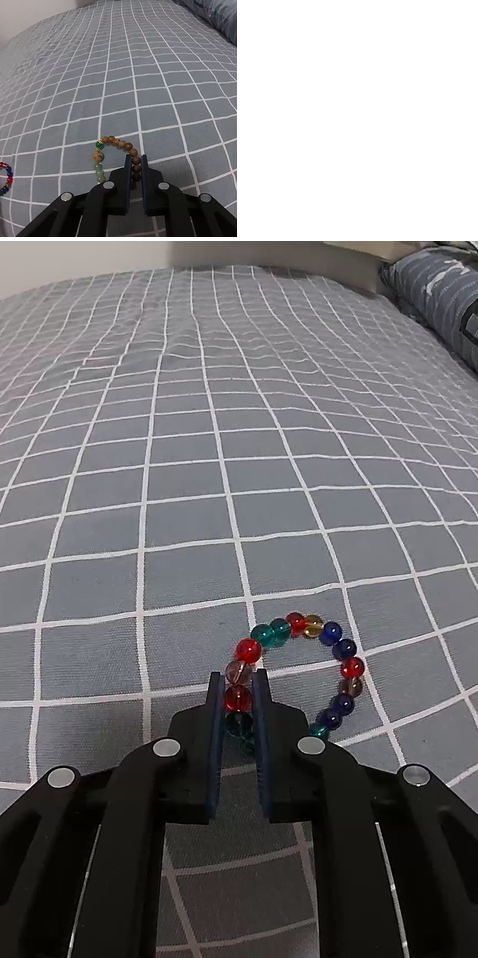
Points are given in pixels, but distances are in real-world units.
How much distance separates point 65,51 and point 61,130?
0.990 ft

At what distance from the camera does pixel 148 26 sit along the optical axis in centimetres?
38.6

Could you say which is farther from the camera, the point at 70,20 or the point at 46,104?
the point at 70,20

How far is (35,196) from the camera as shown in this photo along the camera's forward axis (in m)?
0.126

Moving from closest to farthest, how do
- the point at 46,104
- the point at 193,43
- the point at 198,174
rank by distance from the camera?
the point at 198,174 < the point at 46,104 < the point at 193,43

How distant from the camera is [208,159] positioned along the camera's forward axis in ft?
0.388

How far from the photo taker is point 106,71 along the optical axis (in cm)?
24.7

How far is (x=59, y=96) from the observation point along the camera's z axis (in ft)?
0.742

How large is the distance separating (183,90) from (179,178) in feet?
0.423

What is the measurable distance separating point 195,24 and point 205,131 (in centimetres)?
51.6

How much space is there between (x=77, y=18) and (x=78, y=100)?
63.6 centimetres

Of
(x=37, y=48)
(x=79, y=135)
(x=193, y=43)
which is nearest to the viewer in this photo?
(x=79, y=135)

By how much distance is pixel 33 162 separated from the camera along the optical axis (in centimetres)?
15.6

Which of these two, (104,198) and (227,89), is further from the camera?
(227,89)

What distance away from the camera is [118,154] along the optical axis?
0.142 metres

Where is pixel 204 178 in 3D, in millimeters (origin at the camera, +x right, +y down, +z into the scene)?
(86, 61, 108)

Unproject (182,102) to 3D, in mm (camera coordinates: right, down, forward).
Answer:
(88, -23, 171)

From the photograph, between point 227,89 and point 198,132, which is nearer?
point 198,132

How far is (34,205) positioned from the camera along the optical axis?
11.9 cm

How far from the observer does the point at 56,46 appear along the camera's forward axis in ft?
1.329

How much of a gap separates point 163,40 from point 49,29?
0.646 m

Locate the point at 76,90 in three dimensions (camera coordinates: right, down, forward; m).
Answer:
(-0.074, -0.048, 0.225)

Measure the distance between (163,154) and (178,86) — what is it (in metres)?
0.114
